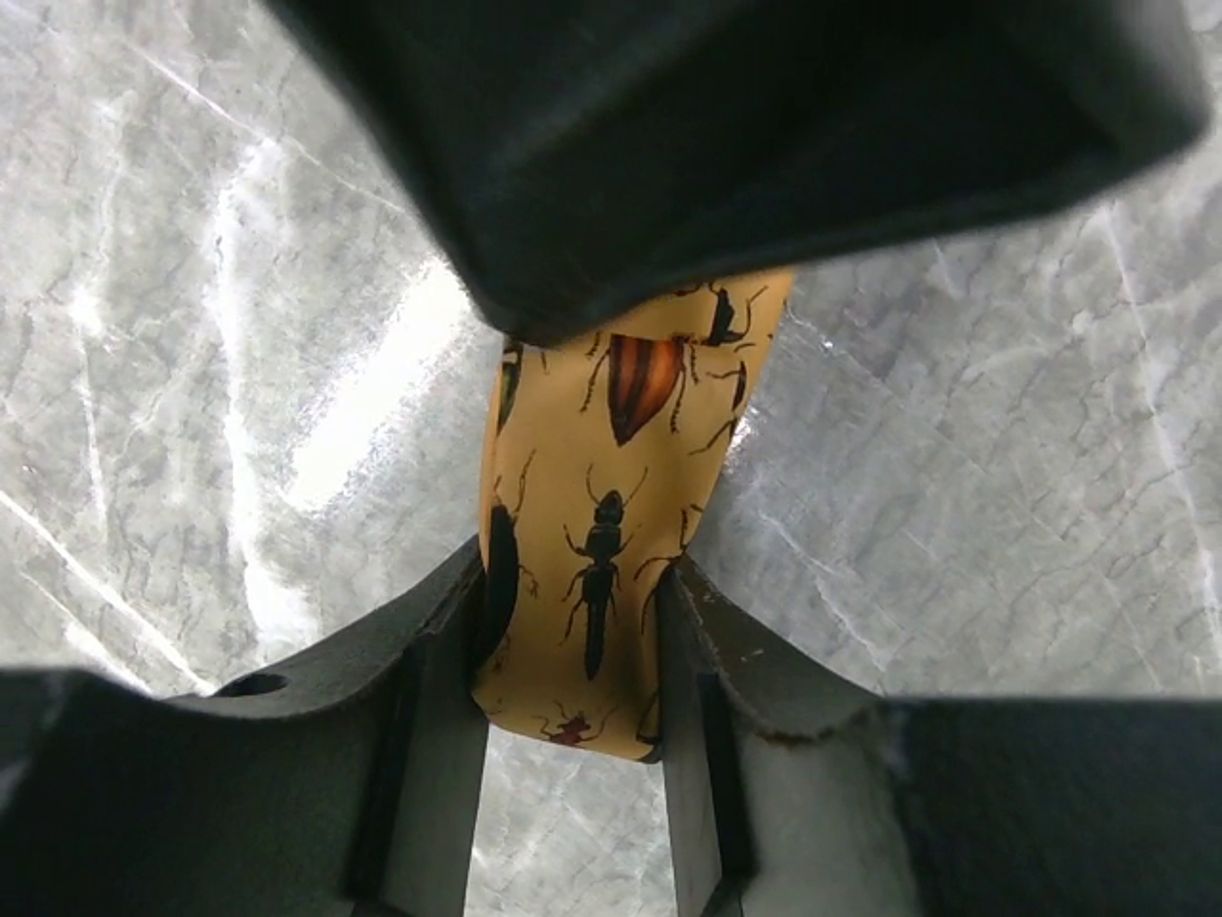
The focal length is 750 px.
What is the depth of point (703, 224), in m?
0.076
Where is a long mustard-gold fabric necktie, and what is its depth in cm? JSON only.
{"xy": [613, 425], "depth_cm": 10.9}
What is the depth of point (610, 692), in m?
0.121
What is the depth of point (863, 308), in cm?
13.8
